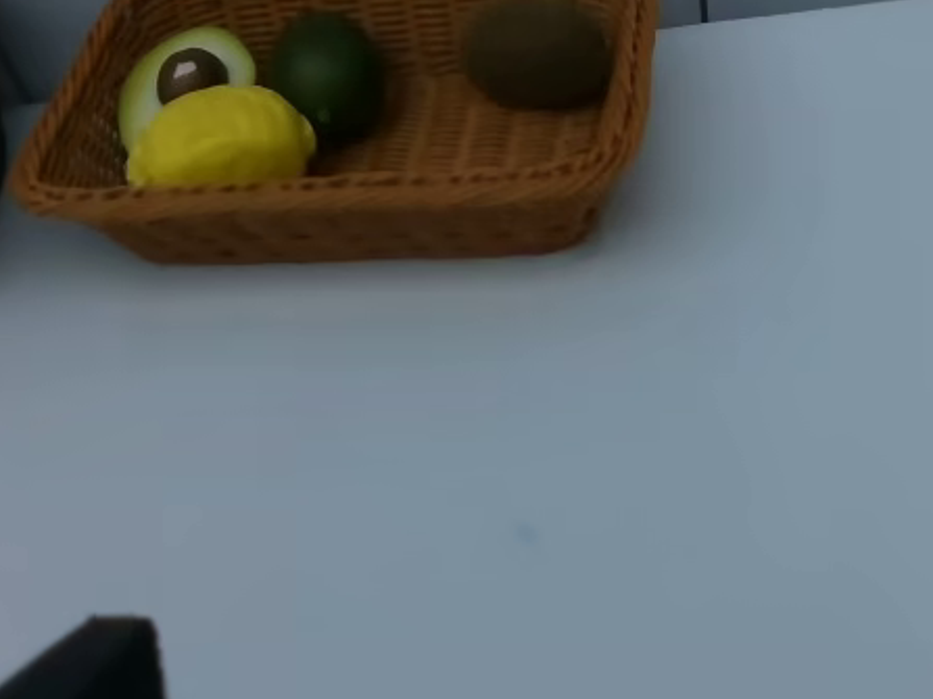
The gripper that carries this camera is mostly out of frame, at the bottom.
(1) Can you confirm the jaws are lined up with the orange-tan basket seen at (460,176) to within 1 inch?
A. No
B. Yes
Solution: A
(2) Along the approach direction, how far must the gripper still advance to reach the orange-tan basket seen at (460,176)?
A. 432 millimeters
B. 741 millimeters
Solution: A
